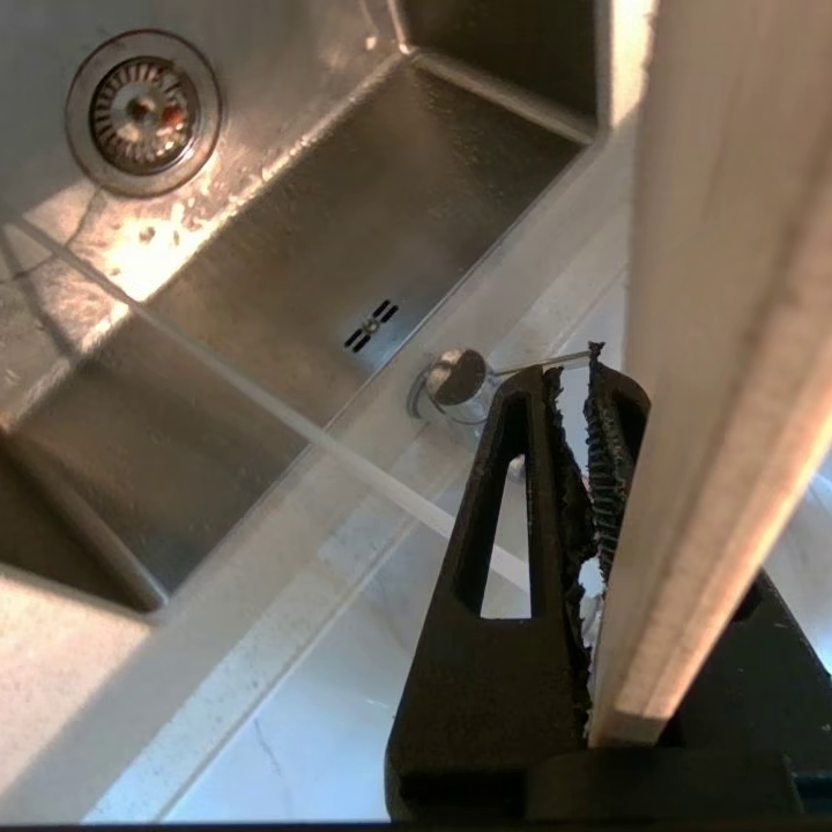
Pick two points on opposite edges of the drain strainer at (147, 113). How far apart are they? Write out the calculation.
Physical size ≈ 11.1 cm
Edge pixels: (66, 113), (220, 113)
Apparent size = 220 - 66 = 154 px
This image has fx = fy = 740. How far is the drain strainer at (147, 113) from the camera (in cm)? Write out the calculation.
Distance from the camera = focal length × physical size / apparent size = 740 × 11.1 / 154 = 53.3 cm
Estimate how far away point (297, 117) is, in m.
0.620
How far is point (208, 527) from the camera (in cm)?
51.6
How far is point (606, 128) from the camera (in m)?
0.615
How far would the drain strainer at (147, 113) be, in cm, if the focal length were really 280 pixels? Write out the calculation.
Distance from the camera = focal length × physical size / apparent size = 280 × 11.1 / 154 = 20.2 cm
